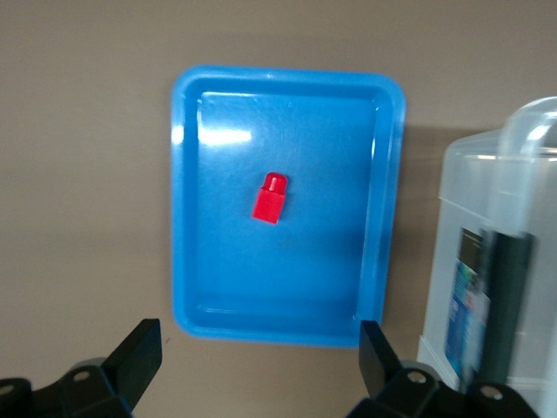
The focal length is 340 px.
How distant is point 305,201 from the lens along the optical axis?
1.386 feet

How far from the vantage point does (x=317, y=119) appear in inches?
15.91

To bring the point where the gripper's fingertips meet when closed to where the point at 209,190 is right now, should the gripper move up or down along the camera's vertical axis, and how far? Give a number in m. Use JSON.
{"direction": "up", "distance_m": 0.090}

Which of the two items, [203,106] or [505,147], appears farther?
[203,106]

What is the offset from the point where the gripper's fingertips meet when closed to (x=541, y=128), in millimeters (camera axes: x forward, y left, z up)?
(75, -197, 123)

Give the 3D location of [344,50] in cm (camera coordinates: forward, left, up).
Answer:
(39.0, -7.3, 18.9)

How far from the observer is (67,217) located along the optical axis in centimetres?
43.1

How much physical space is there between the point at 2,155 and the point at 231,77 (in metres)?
0.307

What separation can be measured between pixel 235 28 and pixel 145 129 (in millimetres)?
160

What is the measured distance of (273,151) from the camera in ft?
1.352

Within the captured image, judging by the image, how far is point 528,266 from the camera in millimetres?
259

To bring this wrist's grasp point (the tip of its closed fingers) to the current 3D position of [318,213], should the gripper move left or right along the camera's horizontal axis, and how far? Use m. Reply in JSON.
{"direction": "right", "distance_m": 0.058}

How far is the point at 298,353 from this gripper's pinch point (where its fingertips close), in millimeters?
325

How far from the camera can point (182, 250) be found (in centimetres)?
41.2

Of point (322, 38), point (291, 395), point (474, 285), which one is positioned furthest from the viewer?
point (291, 395)

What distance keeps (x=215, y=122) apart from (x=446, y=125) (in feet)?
0.915

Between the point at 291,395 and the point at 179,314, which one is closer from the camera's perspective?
the point at 179,314

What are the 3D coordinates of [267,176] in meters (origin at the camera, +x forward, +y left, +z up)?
(0.402, 0.016, 0.043)

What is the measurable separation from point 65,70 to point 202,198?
22.1cm

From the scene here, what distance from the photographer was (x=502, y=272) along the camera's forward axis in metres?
0.259

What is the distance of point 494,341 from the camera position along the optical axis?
0.269 meters

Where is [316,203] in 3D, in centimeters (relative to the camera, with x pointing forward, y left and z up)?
(42.2, -4.4, 1.2)

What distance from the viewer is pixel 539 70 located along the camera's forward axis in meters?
0.390

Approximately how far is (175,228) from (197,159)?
8.8 centimetres

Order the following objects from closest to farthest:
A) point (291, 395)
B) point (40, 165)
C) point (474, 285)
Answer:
1. point (474, 285)
2. point (40, 165)
3. point (291, 395)

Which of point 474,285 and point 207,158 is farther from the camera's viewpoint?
point 207,158

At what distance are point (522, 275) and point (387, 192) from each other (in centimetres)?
16.9
